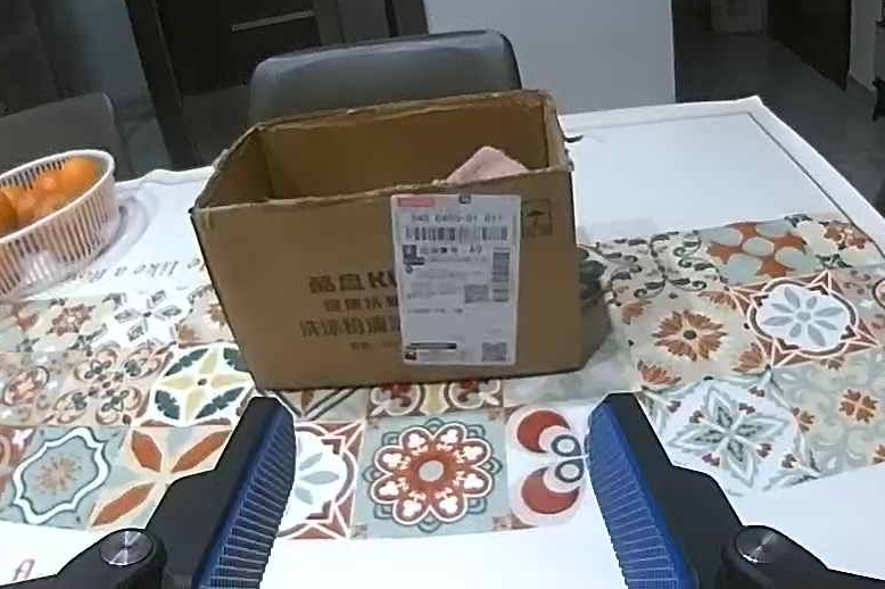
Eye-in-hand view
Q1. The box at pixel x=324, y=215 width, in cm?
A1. Roughly 23.2 cm.

